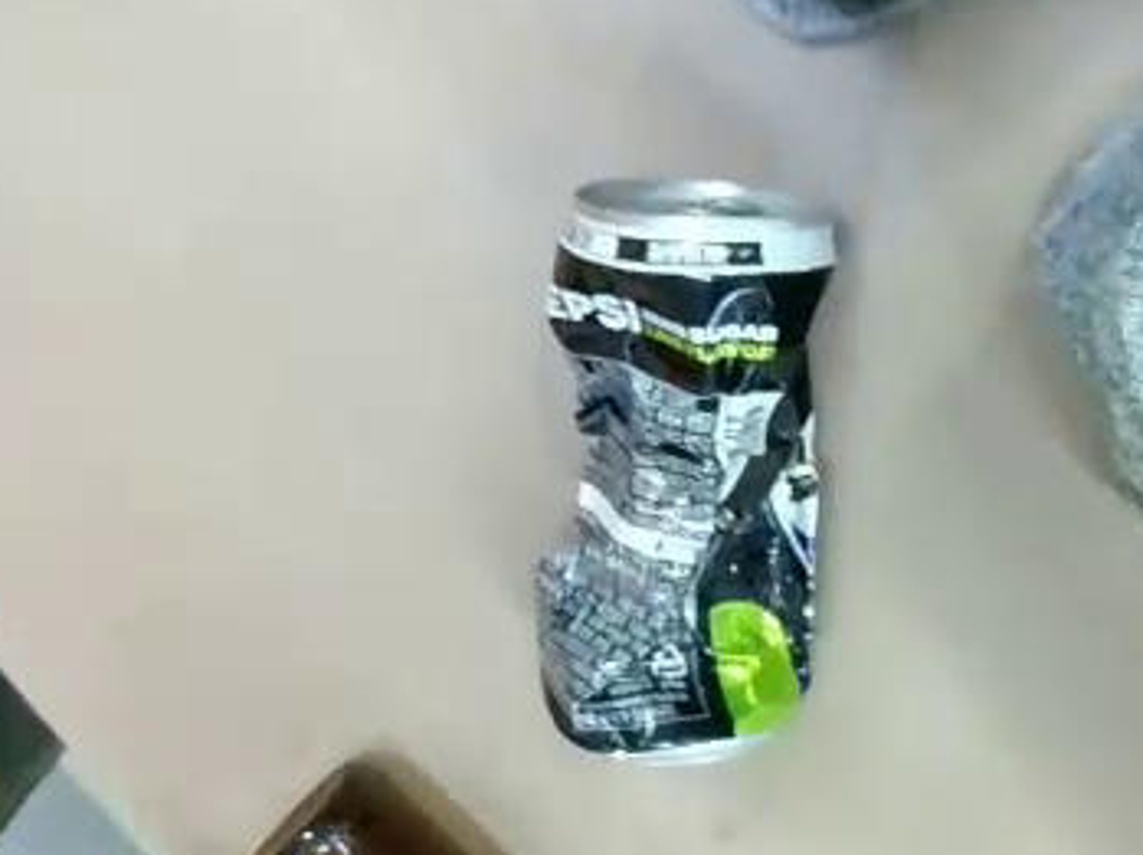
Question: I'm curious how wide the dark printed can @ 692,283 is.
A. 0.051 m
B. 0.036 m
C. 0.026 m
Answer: A. 0.051 m

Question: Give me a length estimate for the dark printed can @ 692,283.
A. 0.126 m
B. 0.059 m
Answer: A. 0.126 m

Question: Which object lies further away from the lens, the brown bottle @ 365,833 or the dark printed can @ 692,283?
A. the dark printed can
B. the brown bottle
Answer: B. the brown bottle

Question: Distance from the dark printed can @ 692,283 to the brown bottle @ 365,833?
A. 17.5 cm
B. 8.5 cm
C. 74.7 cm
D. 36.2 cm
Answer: A. 17.5 cm

